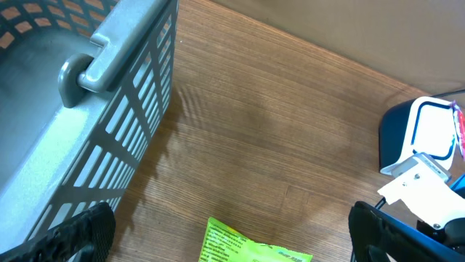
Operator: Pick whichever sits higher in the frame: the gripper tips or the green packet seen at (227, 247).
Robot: the gripper tips
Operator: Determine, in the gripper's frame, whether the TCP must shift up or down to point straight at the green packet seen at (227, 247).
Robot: down
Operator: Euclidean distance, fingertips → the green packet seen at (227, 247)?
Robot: 24.6 cm
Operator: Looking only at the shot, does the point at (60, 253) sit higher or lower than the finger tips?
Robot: lower
